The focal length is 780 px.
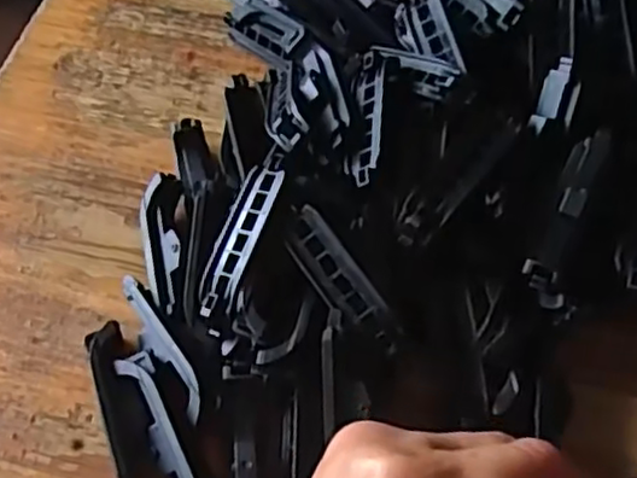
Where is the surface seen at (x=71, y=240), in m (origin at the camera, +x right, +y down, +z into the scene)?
(-0.116, 0.001, 0.354)

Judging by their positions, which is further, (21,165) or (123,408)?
(21,165)

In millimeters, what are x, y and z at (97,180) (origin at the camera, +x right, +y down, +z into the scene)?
(-109, -29, 373)

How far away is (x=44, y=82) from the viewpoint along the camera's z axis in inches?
15.97

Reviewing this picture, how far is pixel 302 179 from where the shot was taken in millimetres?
331

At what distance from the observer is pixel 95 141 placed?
1.260ft

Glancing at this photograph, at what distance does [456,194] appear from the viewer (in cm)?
32.2

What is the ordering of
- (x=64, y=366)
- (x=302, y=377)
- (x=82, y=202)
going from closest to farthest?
1. (x=302, y=377)
2. (x=64, y=366)
3. (x=82, y=202)

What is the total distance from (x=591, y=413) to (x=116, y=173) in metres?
0.236

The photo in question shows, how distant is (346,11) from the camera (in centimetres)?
39.0

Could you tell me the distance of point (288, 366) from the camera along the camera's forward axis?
0.291 metres

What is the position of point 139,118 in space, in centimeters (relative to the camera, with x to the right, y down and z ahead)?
(-9.3, -6.2, 39.4)

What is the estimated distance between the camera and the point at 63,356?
12.71 inches

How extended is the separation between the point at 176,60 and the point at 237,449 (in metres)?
0.221

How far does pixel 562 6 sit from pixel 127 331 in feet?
0.772

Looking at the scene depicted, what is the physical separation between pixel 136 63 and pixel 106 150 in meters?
0.062

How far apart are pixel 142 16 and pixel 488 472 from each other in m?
0.334

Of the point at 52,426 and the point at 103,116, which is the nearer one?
the point at 52,426

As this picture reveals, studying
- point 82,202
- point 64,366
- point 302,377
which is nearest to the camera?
point 302,377

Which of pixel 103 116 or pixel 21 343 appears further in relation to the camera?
pixel 103 116

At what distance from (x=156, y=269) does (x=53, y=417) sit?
0.242 ft

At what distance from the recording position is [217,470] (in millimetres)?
287

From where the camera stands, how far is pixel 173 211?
355 mm
